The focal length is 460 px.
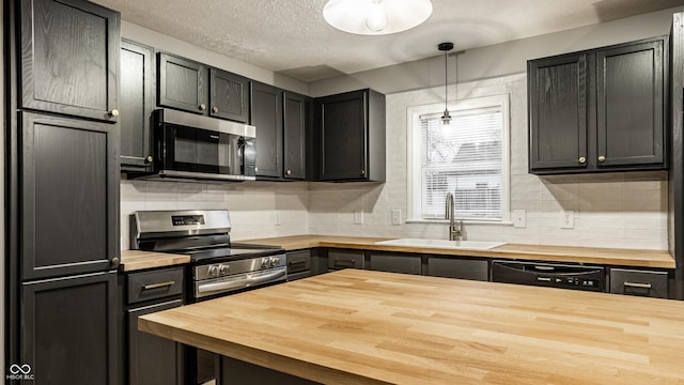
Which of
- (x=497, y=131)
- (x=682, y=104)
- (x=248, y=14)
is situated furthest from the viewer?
(x=497, y=131)

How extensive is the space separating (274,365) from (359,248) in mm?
2555

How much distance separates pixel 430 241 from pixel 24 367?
2.80 metres

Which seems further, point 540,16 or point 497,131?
point 497,131

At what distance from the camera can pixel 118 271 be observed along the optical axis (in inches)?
96.0

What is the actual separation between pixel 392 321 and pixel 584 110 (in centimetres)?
239

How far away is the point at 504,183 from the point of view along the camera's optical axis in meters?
3.61

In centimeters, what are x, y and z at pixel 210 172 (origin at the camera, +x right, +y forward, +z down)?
(-93, 324, -14)

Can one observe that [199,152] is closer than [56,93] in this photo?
No

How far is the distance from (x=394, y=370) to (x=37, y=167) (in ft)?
6.75

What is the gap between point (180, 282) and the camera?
2.69 m

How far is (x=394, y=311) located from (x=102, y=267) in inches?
68.1

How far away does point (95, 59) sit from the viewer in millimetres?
2412

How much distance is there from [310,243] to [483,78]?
1.93 meters

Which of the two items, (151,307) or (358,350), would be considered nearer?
(358,350)

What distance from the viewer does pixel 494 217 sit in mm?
3682

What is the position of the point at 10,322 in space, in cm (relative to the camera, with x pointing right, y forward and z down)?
(-150, 207, 59)

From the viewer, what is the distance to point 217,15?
9.91ft

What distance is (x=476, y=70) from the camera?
12.3 feet

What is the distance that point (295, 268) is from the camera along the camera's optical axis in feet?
11.7

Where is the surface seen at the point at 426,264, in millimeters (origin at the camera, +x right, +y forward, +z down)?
(599, 3227, 509)

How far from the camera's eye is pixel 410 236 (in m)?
4.07

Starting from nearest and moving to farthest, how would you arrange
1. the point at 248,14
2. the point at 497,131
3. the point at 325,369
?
the point at 325,369, the point at 248,14, the point at 497,131
